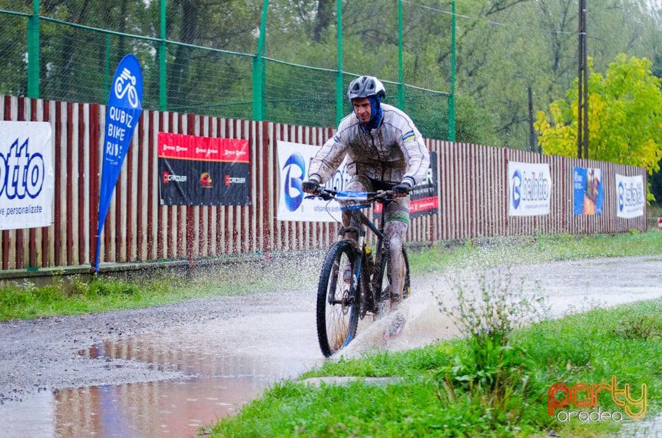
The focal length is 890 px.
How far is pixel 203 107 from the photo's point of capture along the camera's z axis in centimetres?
1742

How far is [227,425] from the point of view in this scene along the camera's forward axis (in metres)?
4.49

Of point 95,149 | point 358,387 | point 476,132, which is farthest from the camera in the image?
point 476,132

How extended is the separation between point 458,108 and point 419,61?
3.67 meters

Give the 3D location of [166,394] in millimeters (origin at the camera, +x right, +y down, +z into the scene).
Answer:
(-1034, 1103, 5574)

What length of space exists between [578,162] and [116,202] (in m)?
19.0

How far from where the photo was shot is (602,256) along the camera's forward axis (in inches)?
773

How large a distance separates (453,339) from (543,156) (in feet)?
62.5

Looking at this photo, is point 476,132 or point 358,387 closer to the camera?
point 358,387

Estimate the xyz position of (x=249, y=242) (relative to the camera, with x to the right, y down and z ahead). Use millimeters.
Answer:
(-1315, 372, 14266)

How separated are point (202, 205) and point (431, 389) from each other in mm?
9125

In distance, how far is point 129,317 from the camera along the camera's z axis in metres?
9.36

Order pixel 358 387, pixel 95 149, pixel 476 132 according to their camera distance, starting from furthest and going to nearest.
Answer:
pixel 476 132 → pixel 95 149 → pixel 358 387

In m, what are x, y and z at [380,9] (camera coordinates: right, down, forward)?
(1.43, -6.10, 25.75)

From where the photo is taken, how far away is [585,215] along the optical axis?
27.6 meters

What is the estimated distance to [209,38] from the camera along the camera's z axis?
18.9m

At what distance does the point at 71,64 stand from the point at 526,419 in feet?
39.9

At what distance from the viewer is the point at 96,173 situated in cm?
1163

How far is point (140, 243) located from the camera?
12.3 m

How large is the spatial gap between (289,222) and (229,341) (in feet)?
24.6

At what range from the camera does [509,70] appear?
5316 centimetres

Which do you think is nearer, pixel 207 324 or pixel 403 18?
pixel 207 324

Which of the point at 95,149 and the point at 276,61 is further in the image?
the point at 276,61
